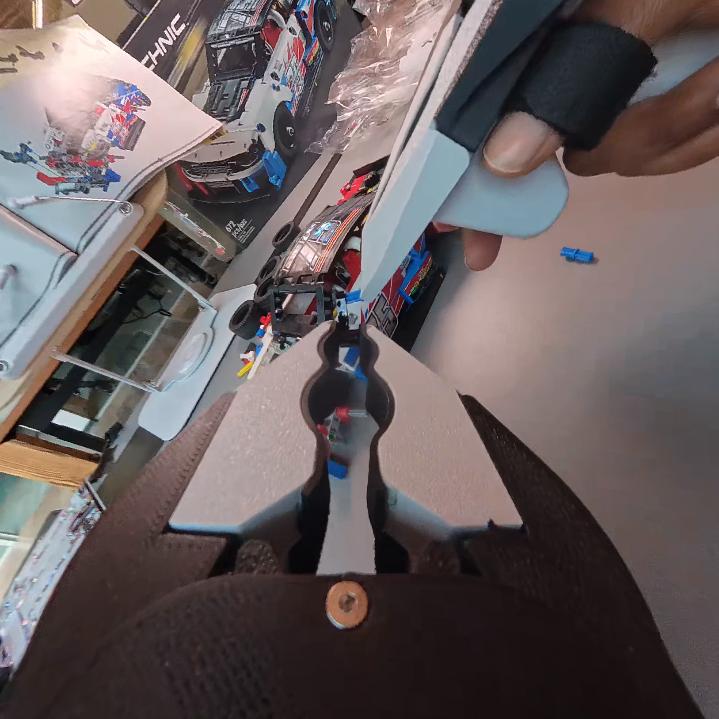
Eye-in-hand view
Q1. What distance is the spot at (107, 203) from the camera at? Round it.
A1. The spot at (107, 203) sits about 14 inches away.

Q2. What distance is the spot at (146, 295) from the camera at? Round it.
A2. The spot at (146, 295) sits about 66 inches away.

Q3. What distance is the spot at (292, 330) from the camera at? Round it.
A3. The spot at (292, 330) sits about 10 inches away.

